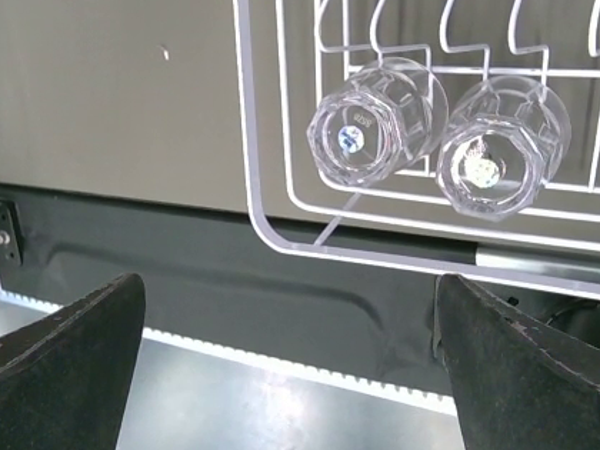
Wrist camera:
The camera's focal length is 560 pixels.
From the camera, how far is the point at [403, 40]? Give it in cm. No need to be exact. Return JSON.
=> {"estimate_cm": 33}
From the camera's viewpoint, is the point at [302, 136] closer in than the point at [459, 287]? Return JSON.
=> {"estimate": false}
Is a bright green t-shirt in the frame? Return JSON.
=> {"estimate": false}
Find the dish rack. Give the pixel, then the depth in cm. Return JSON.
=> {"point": [246, 73], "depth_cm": 26}
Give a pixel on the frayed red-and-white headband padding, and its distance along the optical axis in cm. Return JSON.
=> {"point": null, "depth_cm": null}
